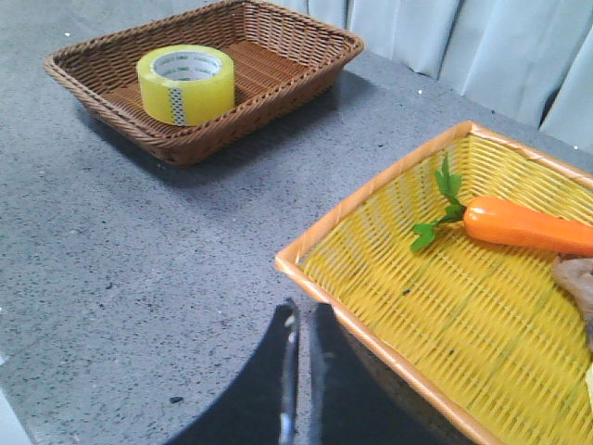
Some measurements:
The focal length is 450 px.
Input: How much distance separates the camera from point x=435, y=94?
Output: 65.1 centimetres.
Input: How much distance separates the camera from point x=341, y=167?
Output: 51.7 centimetres.
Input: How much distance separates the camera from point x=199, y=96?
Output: 50.6 centimetres.
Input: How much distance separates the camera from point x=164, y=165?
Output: 50.1 centimetres.
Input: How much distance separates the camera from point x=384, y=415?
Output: 6.8 centimetres.
